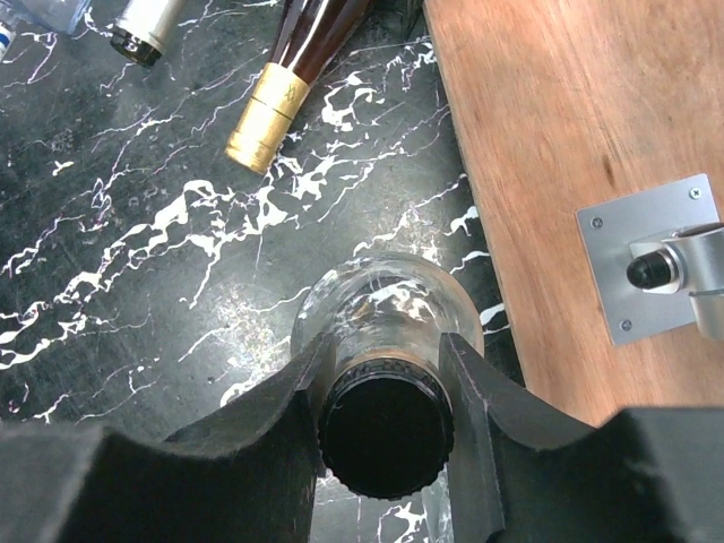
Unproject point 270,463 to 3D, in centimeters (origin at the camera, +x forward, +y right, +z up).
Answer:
(7.1, -1.3, -2.7)

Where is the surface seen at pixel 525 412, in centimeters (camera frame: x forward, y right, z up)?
(8.1, 2.8, -2.4)

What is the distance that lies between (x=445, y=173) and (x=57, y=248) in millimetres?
282

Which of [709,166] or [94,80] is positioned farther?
[94,80]

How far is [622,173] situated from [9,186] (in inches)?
17.14

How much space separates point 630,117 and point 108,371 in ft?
1.363

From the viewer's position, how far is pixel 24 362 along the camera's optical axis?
36.4cm

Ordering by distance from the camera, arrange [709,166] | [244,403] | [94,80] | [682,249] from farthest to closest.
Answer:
[94,80], [709,166], [682,249], [244,403]

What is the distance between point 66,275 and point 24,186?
70 mm

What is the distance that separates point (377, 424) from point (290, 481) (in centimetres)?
2.4

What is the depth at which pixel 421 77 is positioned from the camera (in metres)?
0.353

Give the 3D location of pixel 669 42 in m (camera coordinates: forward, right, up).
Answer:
(0.335, 0.220, 0.164)

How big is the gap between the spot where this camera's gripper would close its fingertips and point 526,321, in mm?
220

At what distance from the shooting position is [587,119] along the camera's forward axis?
337mm

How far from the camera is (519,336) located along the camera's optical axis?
0.340 metres

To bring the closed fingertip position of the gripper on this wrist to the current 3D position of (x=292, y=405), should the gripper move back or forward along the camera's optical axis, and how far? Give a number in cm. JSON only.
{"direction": "back", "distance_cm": 6.0}

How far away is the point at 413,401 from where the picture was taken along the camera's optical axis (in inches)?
3.96

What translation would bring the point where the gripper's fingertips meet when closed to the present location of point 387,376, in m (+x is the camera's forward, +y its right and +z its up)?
(-0.047, -0.003, -0.001)

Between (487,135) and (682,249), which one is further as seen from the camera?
(487,135)

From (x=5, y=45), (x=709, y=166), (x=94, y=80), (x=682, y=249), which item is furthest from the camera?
(x=94, y=80)

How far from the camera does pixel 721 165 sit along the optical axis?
0.334 m

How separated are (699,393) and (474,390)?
336 millimetres

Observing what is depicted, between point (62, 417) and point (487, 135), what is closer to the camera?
point (487, 135)

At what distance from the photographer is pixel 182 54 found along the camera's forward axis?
358 mm

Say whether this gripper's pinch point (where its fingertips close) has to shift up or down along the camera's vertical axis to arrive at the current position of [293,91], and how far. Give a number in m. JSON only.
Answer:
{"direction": "up", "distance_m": 0.131}

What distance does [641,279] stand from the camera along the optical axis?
29.6 cm

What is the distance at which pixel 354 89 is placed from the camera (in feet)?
1.162
